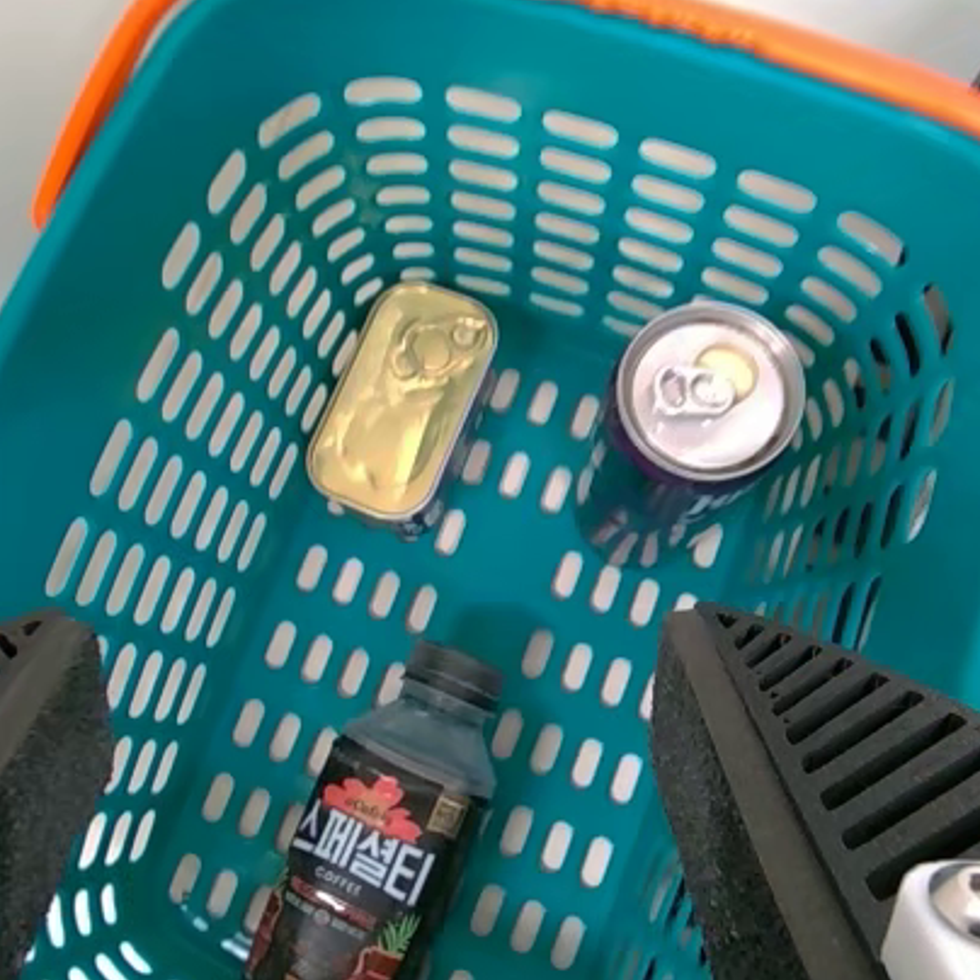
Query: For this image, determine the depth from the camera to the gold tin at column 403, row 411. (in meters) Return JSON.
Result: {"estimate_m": 0.394}
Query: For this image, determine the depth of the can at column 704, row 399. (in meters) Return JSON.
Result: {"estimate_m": 0.281}
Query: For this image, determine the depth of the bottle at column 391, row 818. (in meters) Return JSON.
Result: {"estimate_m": 0.345}
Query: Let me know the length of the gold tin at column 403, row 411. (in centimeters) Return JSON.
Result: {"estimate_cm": 10.3}
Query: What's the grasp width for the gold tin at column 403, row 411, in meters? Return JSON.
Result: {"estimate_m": 0.058}
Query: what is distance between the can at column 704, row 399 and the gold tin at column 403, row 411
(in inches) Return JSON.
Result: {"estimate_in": 5.8}
